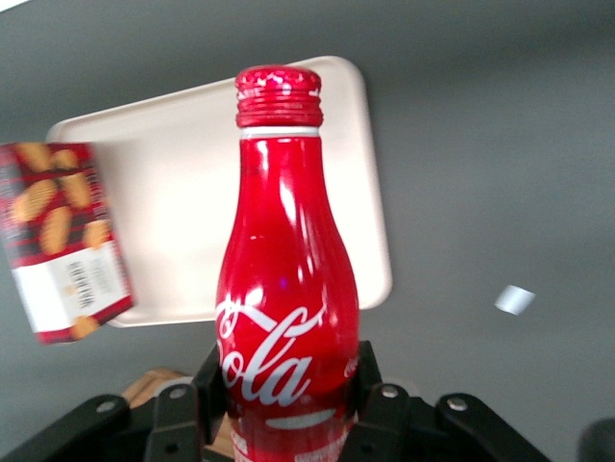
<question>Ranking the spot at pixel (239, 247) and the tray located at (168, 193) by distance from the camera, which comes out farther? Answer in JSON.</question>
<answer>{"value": "tray located at (168, 193)"}</answer>
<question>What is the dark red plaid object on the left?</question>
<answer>It is a package with pictures of golden-brown cookies or biscuits on it.</answer>
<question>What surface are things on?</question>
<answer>They are on a plain, dark grey surface.</answer>
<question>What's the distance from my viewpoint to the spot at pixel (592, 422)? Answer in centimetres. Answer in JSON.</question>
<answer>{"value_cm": 38.7}</answer>
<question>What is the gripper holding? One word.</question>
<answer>Bottle</answer>
